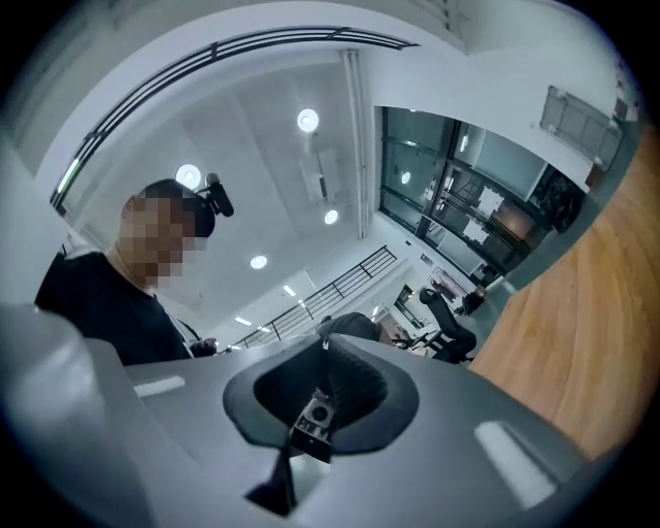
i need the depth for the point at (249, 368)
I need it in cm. That's 6.1 cm.
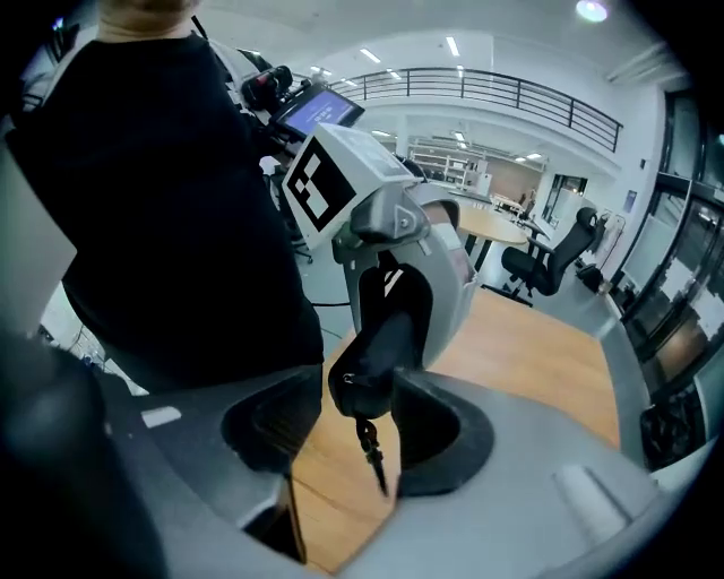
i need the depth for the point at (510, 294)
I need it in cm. That's 132.9 cm.
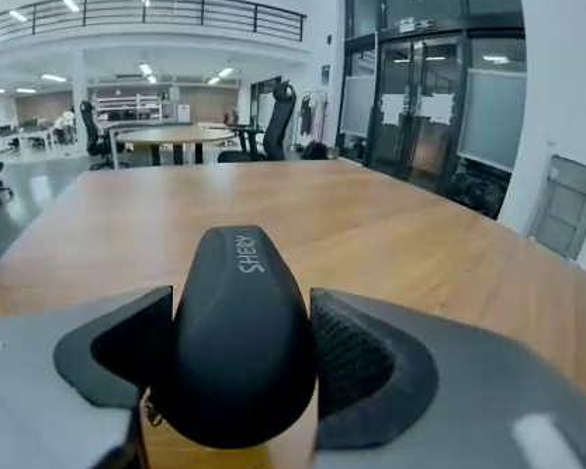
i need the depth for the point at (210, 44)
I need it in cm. That's 279.0 cm.
